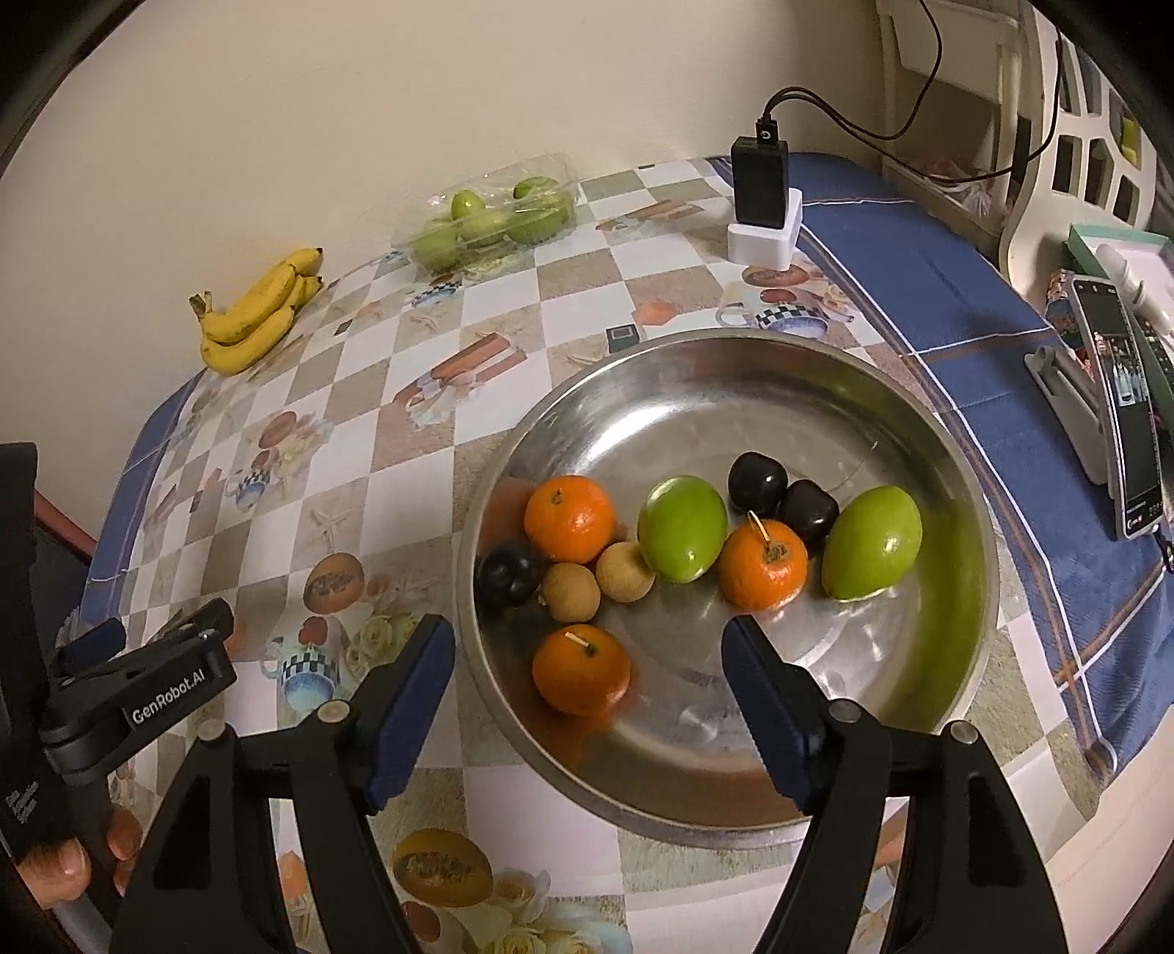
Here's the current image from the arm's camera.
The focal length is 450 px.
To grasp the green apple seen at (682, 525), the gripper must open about 3.5 centimeters.
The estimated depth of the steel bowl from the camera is 15.5 centimeters.
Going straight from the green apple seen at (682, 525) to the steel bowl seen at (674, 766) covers 9.7 centimeters.
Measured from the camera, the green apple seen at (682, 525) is 16.5 centimeters away.
